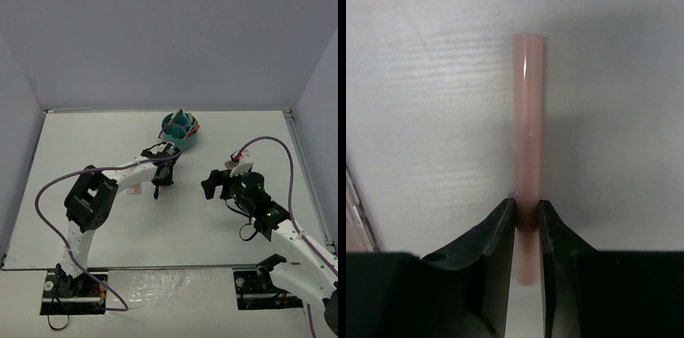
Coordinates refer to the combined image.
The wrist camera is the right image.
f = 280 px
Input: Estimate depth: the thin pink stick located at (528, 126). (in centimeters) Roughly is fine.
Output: 13
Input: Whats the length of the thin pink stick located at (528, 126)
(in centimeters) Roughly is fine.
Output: 13
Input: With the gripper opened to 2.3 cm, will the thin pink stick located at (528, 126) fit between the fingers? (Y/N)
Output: Y.
